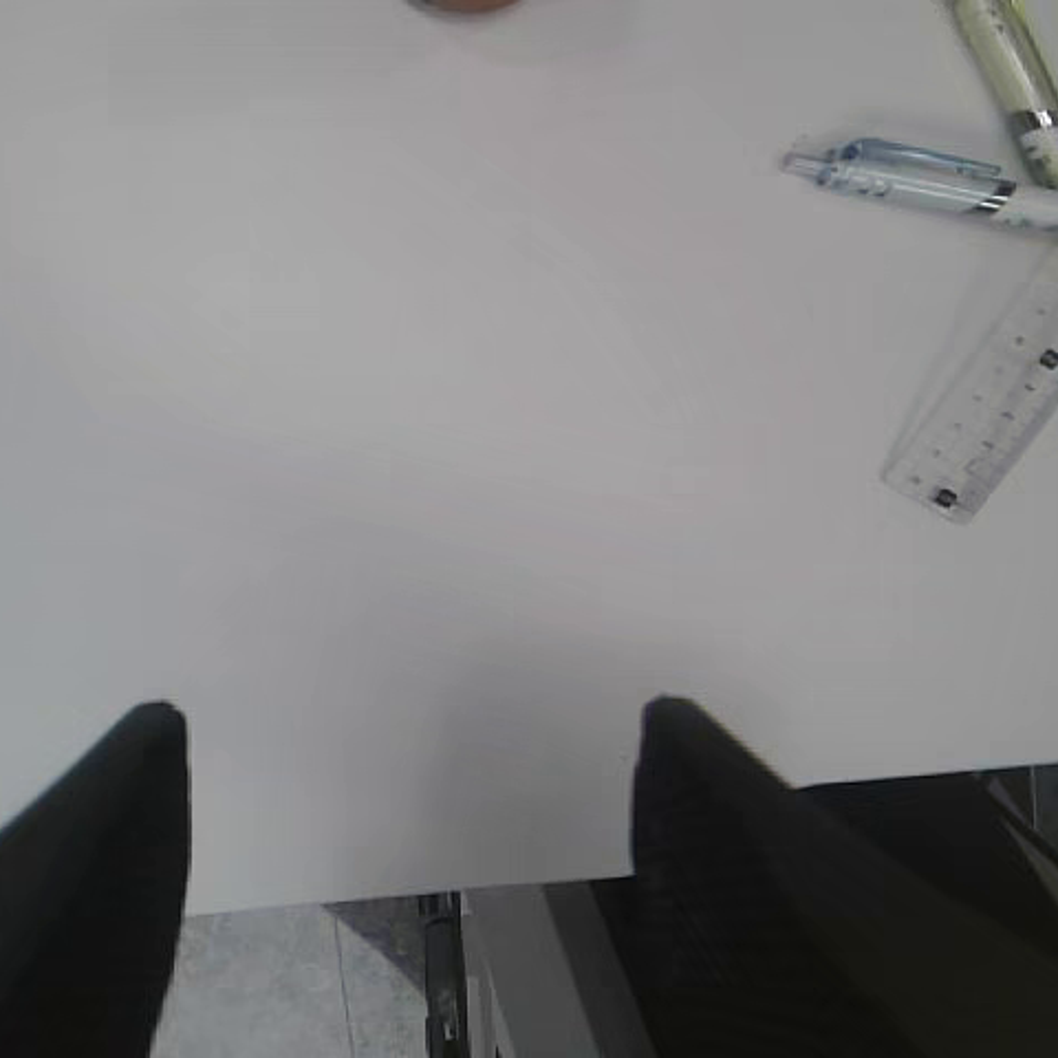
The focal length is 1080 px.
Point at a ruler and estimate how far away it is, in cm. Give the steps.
Position in the image: (1003, 395)
Edges: (968, 362), (1046, 422)
Size in pixels = sqrt((1046 - 968)^2 + (422 - 362)^2) = 98 px
True size: about 2.9 cm
Distance from the camera = focal length * true size / size in pixels = 1080 * 2.9 / 98 = 32.0 cm
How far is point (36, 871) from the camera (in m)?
0.08
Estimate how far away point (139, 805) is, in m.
0.10
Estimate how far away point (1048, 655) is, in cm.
34.7
